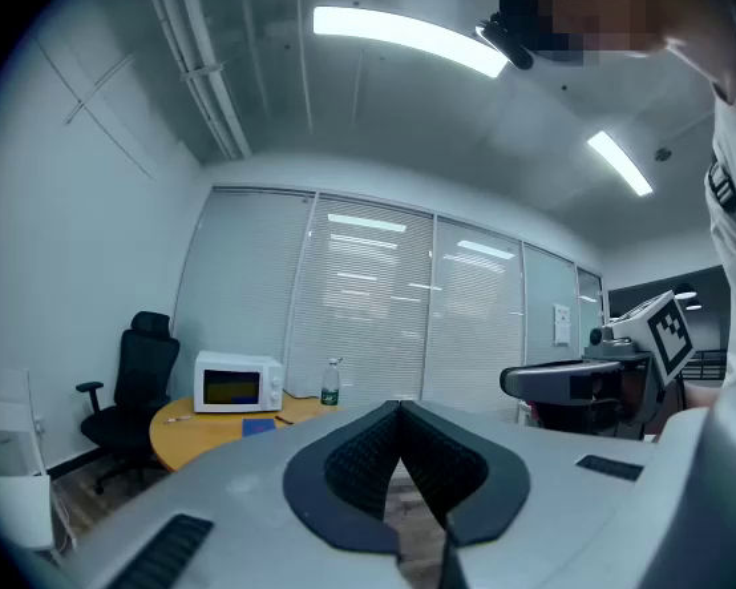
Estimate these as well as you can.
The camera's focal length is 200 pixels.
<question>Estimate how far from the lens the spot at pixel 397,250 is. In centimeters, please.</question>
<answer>approximately 166.9 centimeters</answer>
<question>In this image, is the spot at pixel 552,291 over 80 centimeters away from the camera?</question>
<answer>yes</answer>
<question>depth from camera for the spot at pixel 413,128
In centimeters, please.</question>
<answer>approximately 173.2 centimeters</answer>
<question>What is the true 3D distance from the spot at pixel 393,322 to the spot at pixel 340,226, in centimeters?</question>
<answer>approximately 91.2 centimeters</answer>
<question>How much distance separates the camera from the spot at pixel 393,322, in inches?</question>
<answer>approximately 61.2 inches</answer>
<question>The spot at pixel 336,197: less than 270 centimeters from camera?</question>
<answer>yes</answer>
